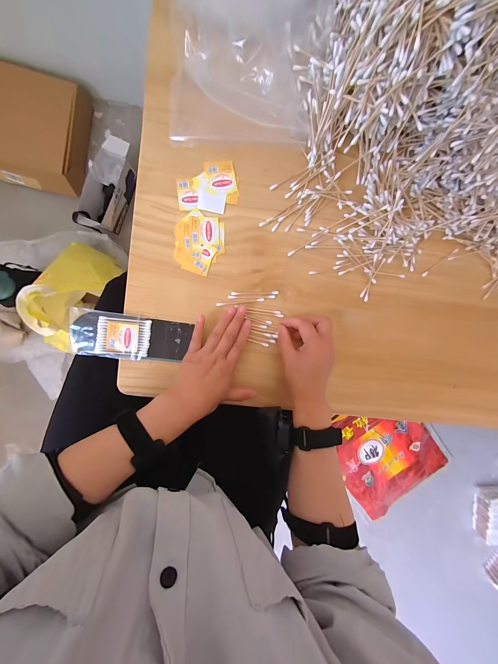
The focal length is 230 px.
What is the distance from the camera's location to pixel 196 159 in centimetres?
33.3

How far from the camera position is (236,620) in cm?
15.1

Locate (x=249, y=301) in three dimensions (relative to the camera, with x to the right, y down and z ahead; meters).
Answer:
(0.001, -0.046, 0.355)

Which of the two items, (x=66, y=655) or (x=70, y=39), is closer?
(x=66, y=655)

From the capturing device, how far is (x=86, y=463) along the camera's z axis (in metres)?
0.24

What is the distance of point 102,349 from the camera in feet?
1.12

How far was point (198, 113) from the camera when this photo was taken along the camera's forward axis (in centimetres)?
32.1

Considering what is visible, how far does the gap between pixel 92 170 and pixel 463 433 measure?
1.74m

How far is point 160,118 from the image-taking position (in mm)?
322

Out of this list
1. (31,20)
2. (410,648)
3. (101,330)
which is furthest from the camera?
(31,20)

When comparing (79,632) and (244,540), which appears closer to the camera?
(79,632)

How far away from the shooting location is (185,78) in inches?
12.25

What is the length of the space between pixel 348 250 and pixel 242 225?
165 mm

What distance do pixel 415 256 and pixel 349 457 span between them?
34.60 inches

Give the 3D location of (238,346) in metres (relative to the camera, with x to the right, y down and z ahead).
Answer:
(-0.016, 0.020, 0.342)

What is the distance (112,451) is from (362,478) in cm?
106.2

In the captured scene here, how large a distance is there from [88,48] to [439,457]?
2.38 meters

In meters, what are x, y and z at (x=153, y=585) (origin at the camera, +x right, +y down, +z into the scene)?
(-0.072, 0.190, 0.176)

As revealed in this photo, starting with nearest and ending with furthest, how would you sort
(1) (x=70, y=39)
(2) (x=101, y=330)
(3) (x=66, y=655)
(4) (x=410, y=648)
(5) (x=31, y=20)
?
(3) (x=66, y=655) → (4) (x=410, y=648) → (2) (x=101, y=330) → (5) (x=31, y=20) → (1) (x=70, y=39)

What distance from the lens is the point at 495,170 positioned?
29.9 cm

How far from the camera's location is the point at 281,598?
171mm

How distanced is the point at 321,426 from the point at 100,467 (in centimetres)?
25.6

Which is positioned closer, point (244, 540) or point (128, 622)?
point (128, 622)
